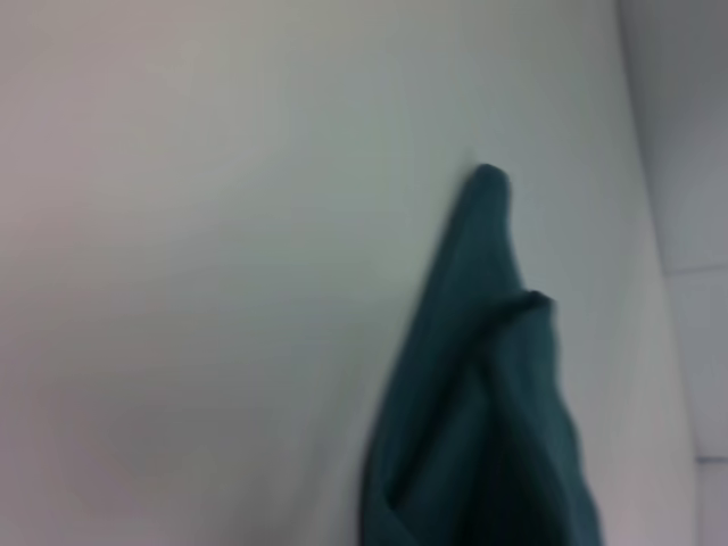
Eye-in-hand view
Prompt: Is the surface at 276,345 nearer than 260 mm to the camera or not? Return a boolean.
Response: true

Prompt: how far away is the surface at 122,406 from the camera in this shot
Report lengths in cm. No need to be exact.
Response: 12 cm or so.

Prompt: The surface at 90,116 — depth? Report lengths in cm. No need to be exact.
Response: Depth: 12 cm.

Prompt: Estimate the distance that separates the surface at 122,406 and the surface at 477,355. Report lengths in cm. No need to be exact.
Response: Straight line: 16 cm.

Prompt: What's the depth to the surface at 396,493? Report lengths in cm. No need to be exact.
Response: Approximately 20 cm.

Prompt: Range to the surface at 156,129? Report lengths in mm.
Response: I'd estimate 134 mm.

